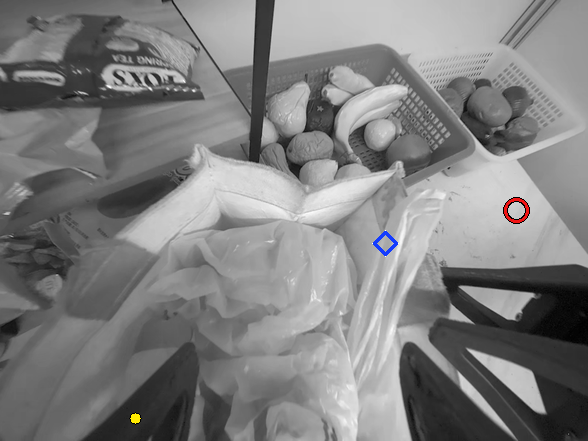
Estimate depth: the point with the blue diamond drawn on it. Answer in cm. 15.5
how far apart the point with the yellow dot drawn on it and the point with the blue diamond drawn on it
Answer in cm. 13.8
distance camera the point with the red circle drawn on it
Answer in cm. 50.5
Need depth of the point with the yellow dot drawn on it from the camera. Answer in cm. 6.4
